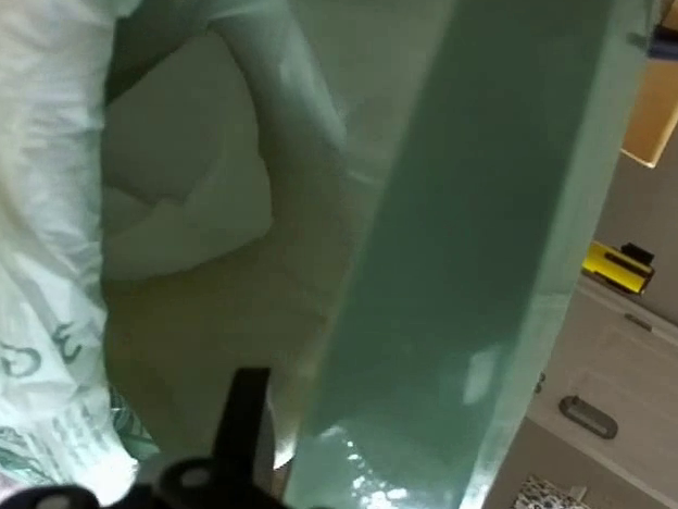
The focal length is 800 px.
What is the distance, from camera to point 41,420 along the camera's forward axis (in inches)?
7.07

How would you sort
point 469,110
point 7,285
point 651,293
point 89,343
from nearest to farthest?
point 469,110 → point 7,285 → point 89,343 → point 651,293

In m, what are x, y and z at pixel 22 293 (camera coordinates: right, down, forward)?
(-0.061, 0.007, 0.153)

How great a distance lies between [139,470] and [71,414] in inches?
2.38

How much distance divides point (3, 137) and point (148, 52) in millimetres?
204

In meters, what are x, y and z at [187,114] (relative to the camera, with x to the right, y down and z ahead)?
(-0.060, -0.055, 0.317)

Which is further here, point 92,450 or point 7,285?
point 92,450

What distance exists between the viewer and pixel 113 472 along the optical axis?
21.6 cm

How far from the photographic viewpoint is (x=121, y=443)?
0.221 m

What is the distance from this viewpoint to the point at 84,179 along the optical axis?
5.80 inches

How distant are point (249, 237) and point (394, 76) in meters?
0.103

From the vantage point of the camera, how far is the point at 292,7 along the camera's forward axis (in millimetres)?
287

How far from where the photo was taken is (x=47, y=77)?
5.25 inches

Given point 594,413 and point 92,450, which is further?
point 594,413

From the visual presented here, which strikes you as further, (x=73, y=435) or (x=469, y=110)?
(x=73, y=435)

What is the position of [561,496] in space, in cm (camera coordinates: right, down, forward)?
(57.3, 62.5, 202.3)

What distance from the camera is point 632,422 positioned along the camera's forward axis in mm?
2426

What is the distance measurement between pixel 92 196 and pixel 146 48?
194 mm

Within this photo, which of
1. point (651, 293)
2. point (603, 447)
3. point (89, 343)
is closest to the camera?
point (89, 343)

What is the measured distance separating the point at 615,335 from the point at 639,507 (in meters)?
0.866

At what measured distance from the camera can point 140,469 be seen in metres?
0.239

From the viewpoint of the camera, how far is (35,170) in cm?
14.1

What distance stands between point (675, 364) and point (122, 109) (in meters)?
2.848
